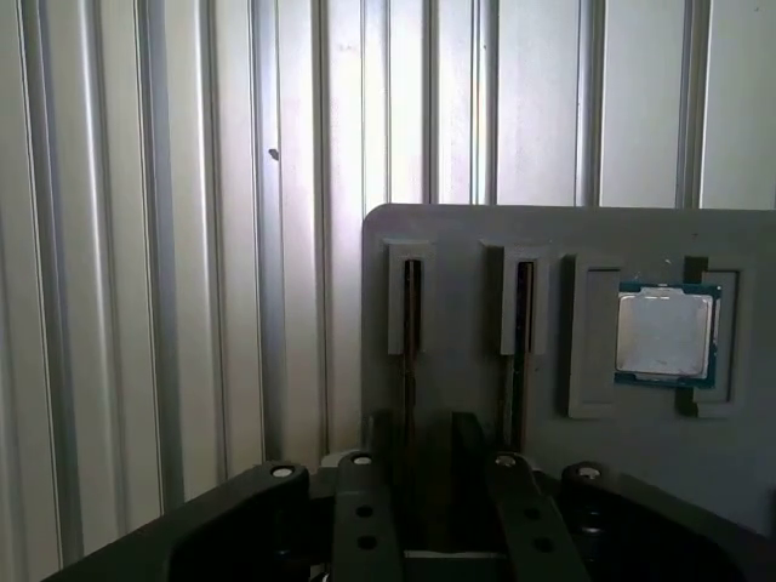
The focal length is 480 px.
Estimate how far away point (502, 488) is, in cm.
10.0
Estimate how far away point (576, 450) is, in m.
0.180
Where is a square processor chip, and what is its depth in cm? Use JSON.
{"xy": [667, 324], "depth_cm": 16.8}
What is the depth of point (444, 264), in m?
0.170
